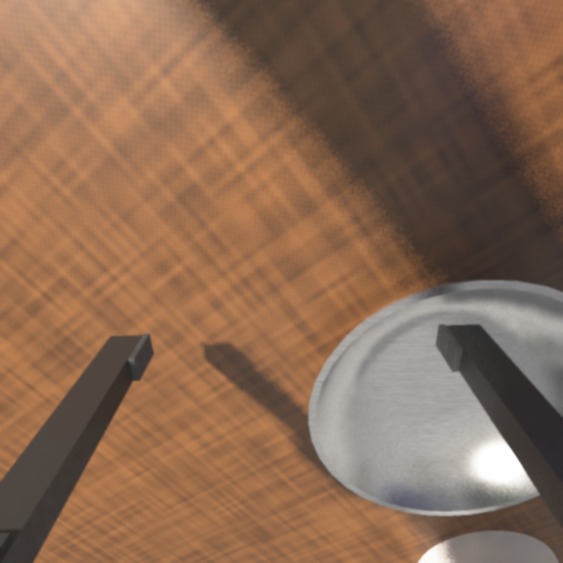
- Would the gripper still be short of the bowl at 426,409 after advancing 5.9 centimeters in the direction it points?
a) Yes b) No
- b
- From the TCP, which is closer: the point at 338,270 or the point at 17,425?
a) the point at 338,270 b) the point at 17,425
- a
- In this picture, the bowl is left of the gripper or right?
a) right b) left
- a
- The point at 62,141 — how far ahead of the fingertips along the approach axis?
a) 6.6 centimeters b) 3.3 centimeters c) 0.8 centimeters d) 1.7 centimeters
- b
- Should the TCP slide left or right to align with the point at 62,141?
a) left b) right
- a
- Based on the hand-eye camera, up or down to aim at the bowl?
a) down b) up
- a
